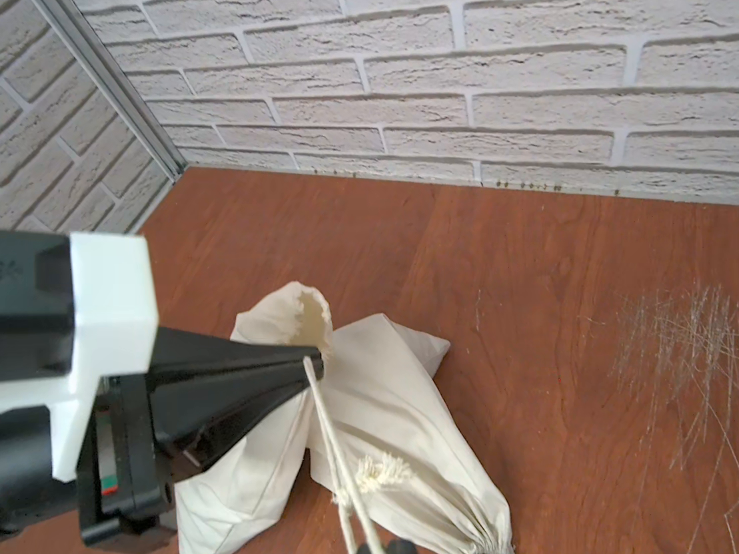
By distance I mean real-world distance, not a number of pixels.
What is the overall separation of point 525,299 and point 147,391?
412 millimetres

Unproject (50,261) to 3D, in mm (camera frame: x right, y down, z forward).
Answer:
(-84, -3, 124)

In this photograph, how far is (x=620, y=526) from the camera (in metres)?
0.342

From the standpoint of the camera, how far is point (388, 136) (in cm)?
65.6

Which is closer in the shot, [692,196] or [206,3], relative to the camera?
[692,196]

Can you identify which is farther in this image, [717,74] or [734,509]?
[717,74]

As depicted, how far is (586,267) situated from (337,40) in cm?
39.6

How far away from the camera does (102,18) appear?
0.729 metres

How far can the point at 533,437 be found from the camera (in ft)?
1.327

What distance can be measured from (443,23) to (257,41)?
26.3 centimetres

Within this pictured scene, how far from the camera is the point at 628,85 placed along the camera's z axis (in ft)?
1.567

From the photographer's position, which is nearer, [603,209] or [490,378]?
[490,378]

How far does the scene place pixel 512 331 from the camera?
477mm

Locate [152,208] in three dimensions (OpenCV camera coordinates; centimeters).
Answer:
(-41.9, -12.1, 90.9)

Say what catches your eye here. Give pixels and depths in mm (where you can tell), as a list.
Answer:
- soft cream cloth soil bag (394, 405): 376 mm
- thin cream cord (322, 413)

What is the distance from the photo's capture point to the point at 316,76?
63.7 cm

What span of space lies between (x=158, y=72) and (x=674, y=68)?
0.722 meters

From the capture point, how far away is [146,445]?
17.0cm
